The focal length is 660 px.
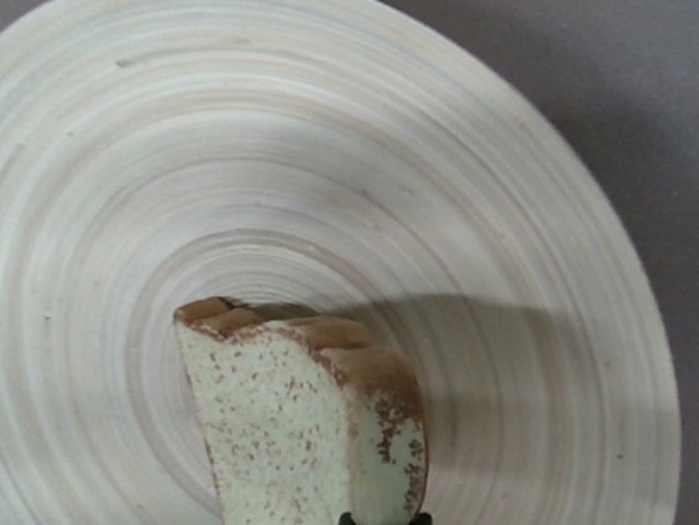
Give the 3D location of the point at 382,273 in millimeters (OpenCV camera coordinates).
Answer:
(12, 4, 228)

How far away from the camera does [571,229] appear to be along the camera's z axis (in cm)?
18.0

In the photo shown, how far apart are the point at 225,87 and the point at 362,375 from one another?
0.12m

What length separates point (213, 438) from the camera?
231 millimetres

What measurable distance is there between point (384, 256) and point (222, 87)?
2.95 inches

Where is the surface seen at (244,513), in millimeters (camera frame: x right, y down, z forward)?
(-35, 85, 222)

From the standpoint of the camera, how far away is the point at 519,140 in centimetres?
17.9

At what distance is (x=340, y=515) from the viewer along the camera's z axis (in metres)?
0.15

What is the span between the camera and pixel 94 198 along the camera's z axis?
10.19 inches

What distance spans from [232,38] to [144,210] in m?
0.08

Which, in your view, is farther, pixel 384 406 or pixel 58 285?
pixel 58 285

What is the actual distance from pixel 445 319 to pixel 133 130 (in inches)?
4.95

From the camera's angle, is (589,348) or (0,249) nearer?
(589,348)

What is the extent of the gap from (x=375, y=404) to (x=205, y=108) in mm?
129

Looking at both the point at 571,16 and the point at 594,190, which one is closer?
the point at 594,190

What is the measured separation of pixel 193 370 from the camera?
0.23 metres

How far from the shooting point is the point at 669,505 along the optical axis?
0.18m

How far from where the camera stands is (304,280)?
24.4 cm

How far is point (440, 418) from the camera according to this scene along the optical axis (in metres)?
0.23

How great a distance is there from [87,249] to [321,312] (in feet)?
0.32

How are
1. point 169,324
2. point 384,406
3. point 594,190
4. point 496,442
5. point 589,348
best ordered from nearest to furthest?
point 384,406, point 594,190, point 589,348, point 496,442, point 169,324

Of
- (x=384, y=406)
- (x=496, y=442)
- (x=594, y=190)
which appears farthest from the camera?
(x=496, y=442)

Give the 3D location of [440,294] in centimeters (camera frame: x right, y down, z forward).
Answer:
(3.1, 1.1, 21.9)
